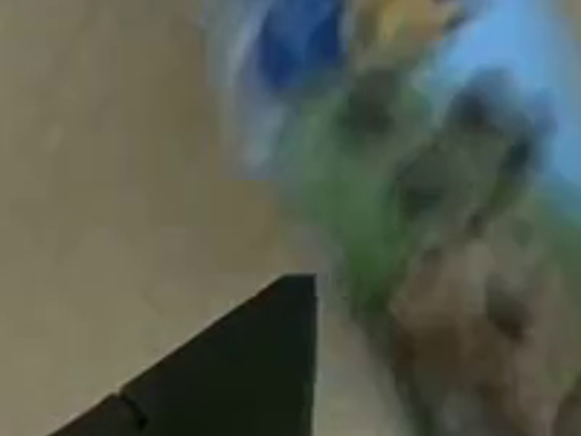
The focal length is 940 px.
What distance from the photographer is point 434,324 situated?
0.11m

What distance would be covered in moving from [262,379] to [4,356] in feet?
0.20

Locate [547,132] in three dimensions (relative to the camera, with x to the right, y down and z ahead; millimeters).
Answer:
(29, -10, 104)

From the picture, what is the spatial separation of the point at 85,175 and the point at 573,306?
0.203ft

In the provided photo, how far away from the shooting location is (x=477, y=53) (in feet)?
0.33

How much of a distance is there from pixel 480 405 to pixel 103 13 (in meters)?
0.06

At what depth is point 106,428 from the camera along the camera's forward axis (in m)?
0.07

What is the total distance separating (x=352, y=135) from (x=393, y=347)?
2.5 cm

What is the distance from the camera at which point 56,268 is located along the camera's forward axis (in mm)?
126

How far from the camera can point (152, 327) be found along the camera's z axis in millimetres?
128

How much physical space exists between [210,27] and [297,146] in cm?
2.1

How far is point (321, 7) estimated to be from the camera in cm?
10.1

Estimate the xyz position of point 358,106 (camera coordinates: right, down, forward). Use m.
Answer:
(0.008, -0.012, 0.103)

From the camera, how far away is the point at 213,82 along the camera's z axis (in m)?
0.12

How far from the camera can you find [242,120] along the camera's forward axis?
0.390ft

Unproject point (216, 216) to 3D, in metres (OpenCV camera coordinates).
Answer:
(-0.009, 0.000, 0.123)

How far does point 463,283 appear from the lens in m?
0.11

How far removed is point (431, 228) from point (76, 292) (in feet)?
0.16
